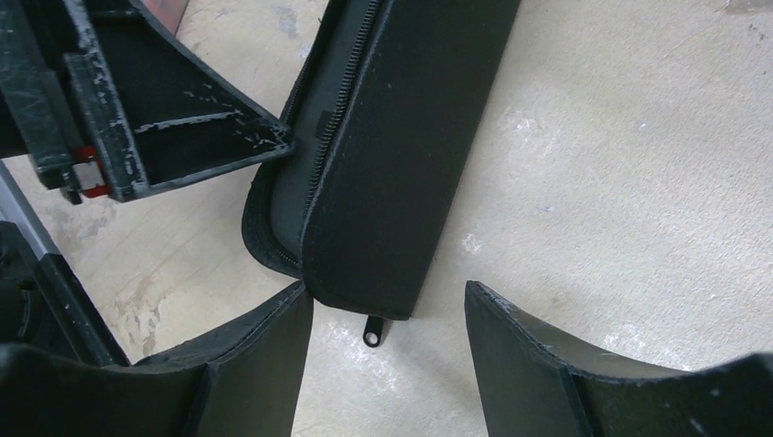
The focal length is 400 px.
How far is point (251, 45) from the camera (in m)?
0.30
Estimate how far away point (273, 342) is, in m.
0.09
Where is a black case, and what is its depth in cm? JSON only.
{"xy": [347, 207], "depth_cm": 14.3}
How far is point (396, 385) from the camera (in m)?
0.20
